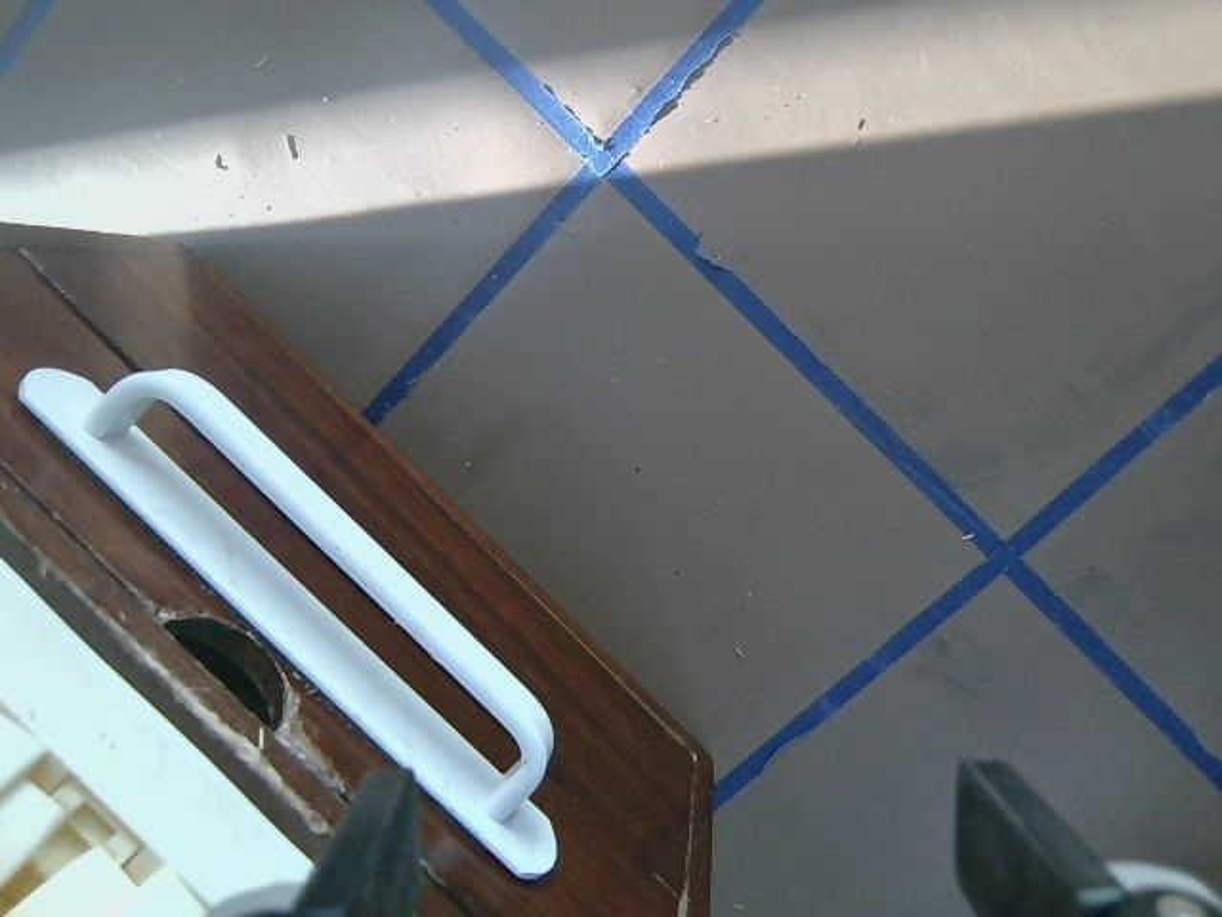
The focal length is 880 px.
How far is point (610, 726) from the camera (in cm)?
36.4
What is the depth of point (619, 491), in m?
0.401
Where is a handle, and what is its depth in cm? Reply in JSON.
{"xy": [96, 425], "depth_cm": 25.0}
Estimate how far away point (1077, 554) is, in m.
0.378
